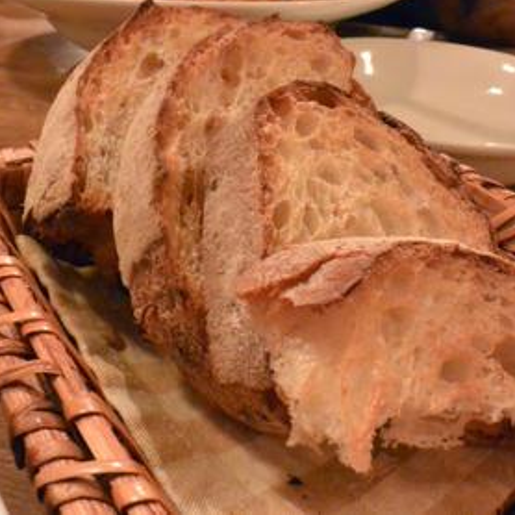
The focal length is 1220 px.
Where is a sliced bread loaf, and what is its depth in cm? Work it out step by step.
Pixel: (186, 186)
Opposite edges: (182, 367), (245, 26)
Size in pixels = sqrt((245 - 182)**2 + (367 - 26)**2) = 347 px
Real size ~ 11.2 cm
Depth = focal length * real size / size in pixels = 1220 * 11.2 / 347 = 39.4 cm
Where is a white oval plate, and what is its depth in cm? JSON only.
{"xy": [484, 104], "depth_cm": 67.3}
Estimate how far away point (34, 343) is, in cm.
34.4
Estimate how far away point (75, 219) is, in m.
0.417
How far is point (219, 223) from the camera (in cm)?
37.6
